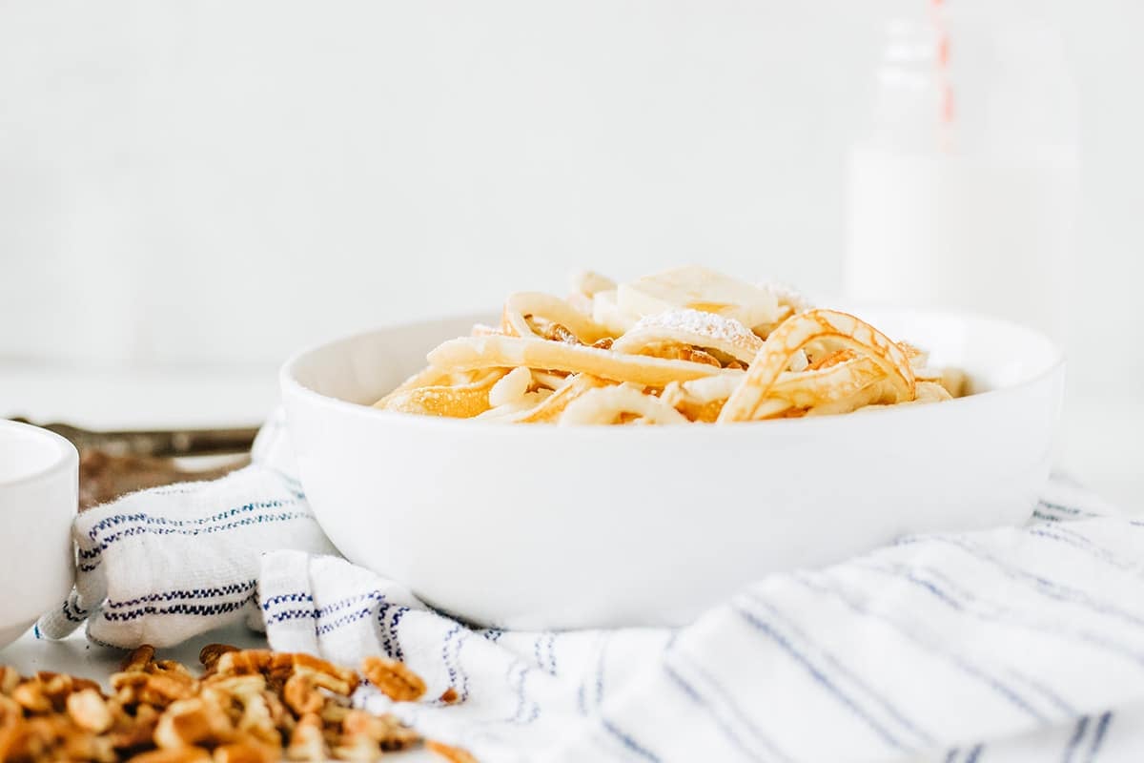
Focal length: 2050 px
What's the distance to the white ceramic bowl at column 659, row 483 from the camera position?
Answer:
~55.8 cm.
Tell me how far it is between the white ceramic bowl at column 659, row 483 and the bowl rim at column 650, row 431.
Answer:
~1.5 cm.
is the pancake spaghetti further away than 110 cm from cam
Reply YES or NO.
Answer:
NO.
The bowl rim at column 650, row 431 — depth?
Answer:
~55.3 cm.
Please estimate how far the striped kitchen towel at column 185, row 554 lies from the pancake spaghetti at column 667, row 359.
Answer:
~15.9 cm.
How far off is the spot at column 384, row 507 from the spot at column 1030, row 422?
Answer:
~19.1 cm.
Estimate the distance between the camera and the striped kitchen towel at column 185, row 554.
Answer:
~62.8 cm.
